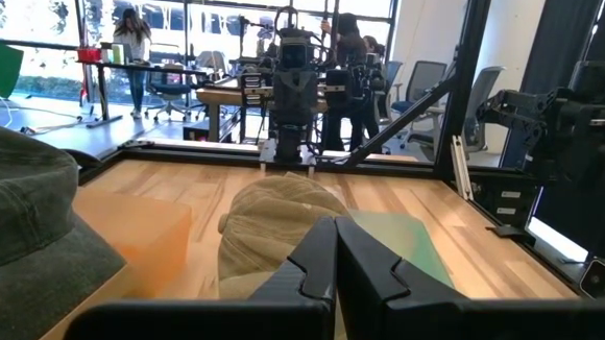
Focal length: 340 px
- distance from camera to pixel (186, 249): 0.42 m
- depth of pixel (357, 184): 0.72 m
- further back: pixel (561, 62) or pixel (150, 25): Pixel (150, 25)
